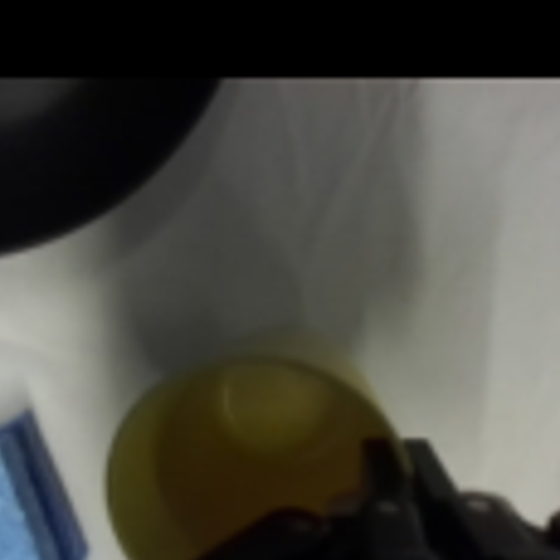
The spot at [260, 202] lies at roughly 226 mm from the camera.
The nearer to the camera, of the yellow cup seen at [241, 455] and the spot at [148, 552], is the spot at [148, 552].
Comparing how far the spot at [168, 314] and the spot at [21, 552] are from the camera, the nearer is the spot at [21, 552].
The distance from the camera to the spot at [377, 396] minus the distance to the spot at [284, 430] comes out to 32 mm.
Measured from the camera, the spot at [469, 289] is 238 mm away.
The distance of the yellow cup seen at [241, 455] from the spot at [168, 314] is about 61 mm.
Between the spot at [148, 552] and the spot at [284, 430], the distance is 69 mm.
